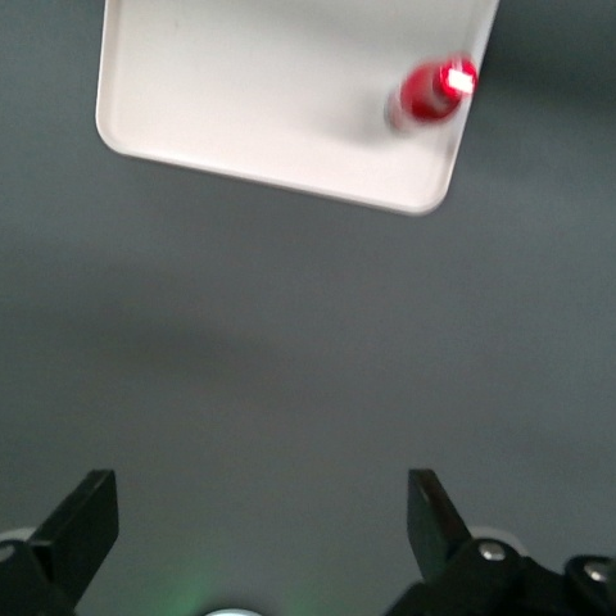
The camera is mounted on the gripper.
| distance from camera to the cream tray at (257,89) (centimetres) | 49.7 |
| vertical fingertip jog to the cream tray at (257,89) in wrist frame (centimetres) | up by 22.9 |
